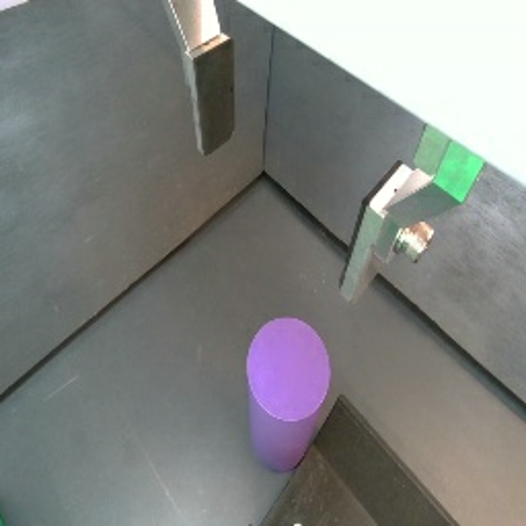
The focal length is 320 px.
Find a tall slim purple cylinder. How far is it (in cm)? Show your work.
Location: (288, 364)
Edge pixels: (249, 394), (325, 394)
Apparent span = 325 - 249 = 76 px
Real span ≈ 4.4 cm
Distance from the camera = focal length × real span / apparent span = 320 × 4.4 / 76 = 18.5 cm
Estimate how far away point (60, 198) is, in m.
0.291
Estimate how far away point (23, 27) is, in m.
0.270
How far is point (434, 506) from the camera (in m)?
0.214
